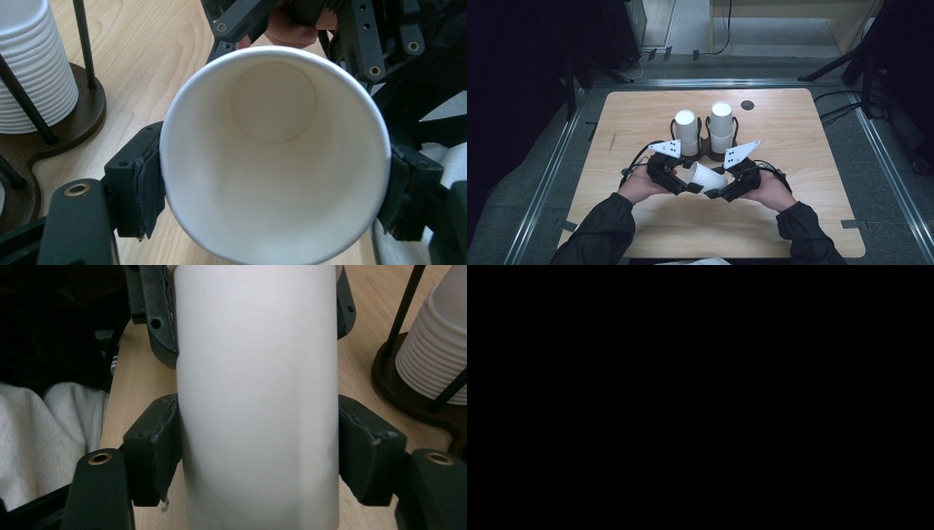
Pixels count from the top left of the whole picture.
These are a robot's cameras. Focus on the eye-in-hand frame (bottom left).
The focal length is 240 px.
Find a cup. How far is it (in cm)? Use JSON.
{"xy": [255, 392], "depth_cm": 6.9}
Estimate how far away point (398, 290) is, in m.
0.296
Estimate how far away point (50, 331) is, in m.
0.283
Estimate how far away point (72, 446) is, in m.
0.227
